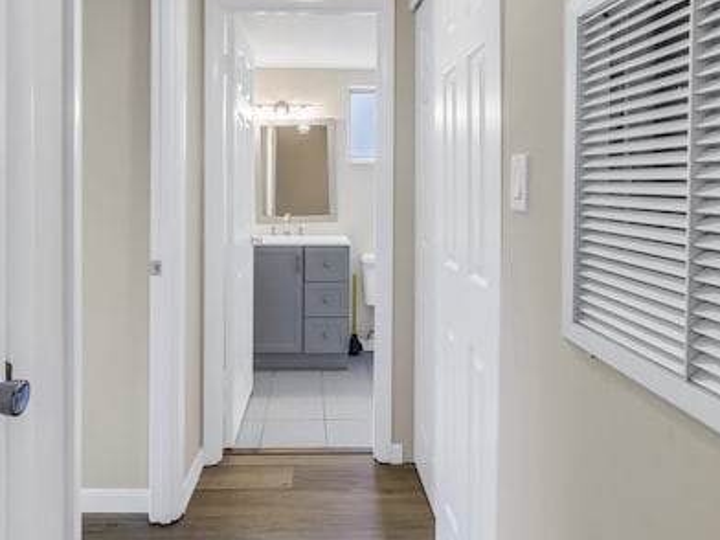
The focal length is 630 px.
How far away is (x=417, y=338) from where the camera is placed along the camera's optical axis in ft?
9.11

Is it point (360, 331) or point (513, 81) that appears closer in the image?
point (513, 81)

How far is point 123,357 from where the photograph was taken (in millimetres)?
2392

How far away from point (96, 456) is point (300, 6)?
202 centimetres

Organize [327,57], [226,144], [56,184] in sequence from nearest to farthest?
[56,184] < [226,144] < [327,57]

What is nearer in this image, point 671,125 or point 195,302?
point 671,125

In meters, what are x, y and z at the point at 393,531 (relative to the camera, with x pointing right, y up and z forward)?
(0.12, -0.93, 2.33)

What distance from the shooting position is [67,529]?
4.30ft

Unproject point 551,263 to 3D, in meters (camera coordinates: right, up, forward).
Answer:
(0.36, 0.01, 1.19)

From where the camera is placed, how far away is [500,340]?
4.83ft

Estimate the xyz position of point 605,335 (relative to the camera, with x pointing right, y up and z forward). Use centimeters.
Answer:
(37, -10, 96)

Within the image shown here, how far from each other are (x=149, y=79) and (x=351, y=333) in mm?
2908

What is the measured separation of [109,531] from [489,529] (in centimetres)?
144

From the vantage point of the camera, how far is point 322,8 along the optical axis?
8.90 feet

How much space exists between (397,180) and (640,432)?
2.01 metres

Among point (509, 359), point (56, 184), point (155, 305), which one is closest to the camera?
point (56, 184)

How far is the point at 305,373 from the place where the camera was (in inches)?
170

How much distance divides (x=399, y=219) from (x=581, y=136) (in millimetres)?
1769

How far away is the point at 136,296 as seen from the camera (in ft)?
7.75

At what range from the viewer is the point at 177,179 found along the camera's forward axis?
2289mm

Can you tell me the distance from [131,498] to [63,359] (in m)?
1.38

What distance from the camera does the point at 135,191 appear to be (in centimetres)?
233

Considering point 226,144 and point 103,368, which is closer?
point 103,368
